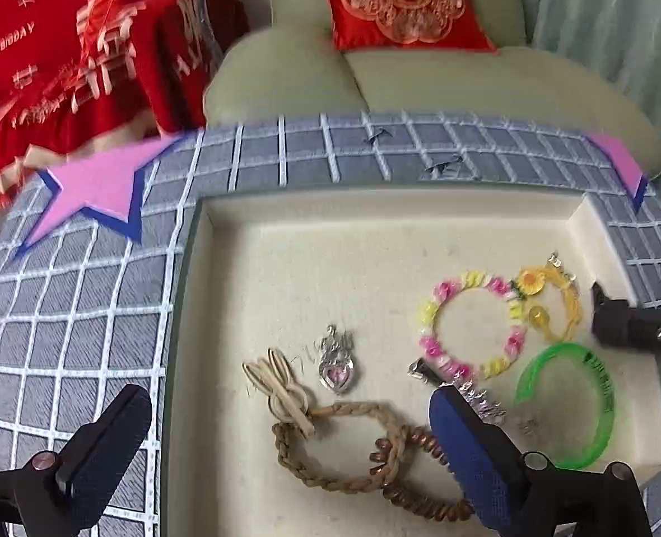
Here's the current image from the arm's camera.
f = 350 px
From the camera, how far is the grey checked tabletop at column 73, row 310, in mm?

Approximately 193 mm

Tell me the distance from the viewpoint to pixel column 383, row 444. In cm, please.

Approximately 14.3 cm

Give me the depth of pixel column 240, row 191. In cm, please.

Approximately 20.5 cm

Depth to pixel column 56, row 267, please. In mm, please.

Approximately 213 mm

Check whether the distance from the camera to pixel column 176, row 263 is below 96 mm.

No

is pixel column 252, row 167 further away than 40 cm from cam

No

